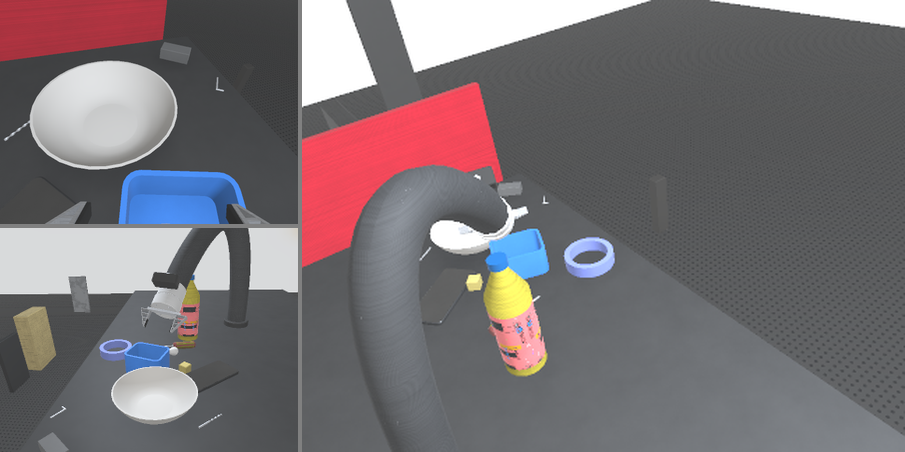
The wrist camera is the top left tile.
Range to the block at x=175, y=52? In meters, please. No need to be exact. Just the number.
0.36

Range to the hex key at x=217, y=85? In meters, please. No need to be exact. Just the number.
0.33

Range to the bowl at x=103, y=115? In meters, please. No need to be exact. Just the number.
0.28

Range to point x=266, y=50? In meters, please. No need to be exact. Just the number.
2.05

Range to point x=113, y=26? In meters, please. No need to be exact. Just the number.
0.53

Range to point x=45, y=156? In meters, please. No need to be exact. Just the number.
0.24

